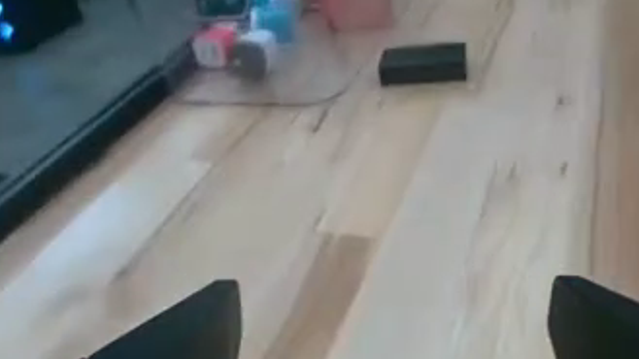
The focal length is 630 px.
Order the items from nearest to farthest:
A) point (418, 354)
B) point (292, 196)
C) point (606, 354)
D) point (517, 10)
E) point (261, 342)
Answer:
point (606, 354) < point (418, 354) < point (261, 342) < point (292, 196) < point (517, 10)

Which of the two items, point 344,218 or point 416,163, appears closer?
point 344,218

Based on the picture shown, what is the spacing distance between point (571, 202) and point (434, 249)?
0.251ft

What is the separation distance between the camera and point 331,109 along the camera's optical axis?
447 mm

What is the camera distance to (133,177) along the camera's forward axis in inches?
16.50

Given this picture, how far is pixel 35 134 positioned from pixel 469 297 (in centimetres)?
275.2

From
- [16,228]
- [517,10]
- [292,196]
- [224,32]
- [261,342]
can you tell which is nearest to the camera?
[261,342]

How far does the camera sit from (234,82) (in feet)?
1.534

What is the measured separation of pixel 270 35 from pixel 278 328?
0.723 feet

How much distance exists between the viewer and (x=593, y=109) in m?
0.383

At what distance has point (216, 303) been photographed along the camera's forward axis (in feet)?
0.305

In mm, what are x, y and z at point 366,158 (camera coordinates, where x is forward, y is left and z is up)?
(385, -29, 13)

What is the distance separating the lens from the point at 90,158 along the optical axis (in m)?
0.447

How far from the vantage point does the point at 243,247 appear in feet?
1.100

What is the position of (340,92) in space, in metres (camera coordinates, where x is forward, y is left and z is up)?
(0.468, -0.016, 0.064)

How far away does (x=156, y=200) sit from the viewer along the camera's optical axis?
1.282 ft

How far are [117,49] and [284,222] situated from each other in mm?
3353

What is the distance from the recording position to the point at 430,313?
27.2 centimetres

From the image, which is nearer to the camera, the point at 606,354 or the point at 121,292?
the point at 606,354

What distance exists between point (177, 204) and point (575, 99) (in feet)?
0.846

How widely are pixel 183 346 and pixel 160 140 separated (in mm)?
393

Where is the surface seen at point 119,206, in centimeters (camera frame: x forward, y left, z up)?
(39.2, 12.3, -1.7)

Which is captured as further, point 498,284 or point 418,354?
point 498,284
